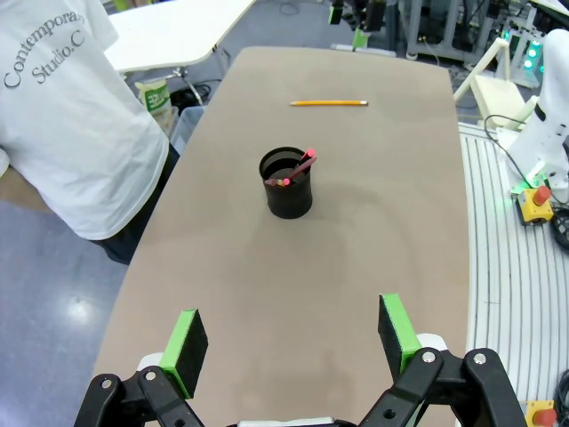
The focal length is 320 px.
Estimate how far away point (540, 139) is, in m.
0.600
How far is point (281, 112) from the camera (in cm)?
71.5
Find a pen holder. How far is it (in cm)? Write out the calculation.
Position in the image: (289, 202)
Endpoints: (278, 148), (297, 217)
Apparent size = √((297 - 278)² + (217 - 148)²) = 72 px
True size ≈ 12.5 cm
Distance = focal length · true size / apparent size = 320 · 12.5 / 72 = 55.6 cm
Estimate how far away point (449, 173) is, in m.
0.592
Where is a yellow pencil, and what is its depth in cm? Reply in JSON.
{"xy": [297, 102], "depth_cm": 72.2}
